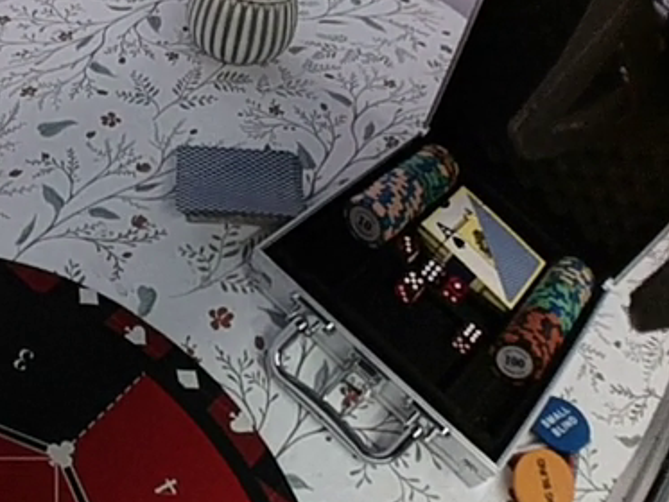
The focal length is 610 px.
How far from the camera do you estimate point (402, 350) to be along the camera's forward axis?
0.397 m

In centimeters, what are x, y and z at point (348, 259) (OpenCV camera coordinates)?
(1.0, 0.6, 42.1)

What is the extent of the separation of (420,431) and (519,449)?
0.087 meters

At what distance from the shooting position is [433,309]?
42.7 cm

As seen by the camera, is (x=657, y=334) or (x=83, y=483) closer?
(x=83, y=483)

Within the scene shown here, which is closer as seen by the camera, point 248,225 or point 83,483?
point 83,483

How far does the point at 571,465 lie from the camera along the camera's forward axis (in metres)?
0.383

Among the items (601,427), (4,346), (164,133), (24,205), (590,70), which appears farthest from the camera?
(164,133)

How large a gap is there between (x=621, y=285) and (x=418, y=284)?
227 mm

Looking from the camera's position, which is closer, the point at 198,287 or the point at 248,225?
the point at 198,287

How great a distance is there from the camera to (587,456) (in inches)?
15.70

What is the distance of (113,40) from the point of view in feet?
1.724

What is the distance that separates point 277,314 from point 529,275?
19.5cm

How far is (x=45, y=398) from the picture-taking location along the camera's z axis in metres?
0.312

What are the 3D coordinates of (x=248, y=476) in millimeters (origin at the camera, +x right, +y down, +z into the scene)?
(-46, 125, 322)

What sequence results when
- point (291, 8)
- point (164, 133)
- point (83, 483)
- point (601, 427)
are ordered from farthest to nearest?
1. point (291, 8)
2. point (164, 133)
3. point (601, 427)
4. point (83, 483)

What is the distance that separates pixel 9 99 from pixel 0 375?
253 mm

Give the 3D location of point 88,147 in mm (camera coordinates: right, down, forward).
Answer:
(-186, -81, 436)

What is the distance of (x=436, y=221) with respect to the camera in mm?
447

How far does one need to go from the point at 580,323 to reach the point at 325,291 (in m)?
0.199

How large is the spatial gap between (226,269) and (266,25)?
0.229 metres

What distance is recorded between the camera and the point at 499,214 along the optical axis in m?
0.475

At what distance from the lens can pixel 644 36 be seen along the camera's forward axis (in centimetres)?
19.7
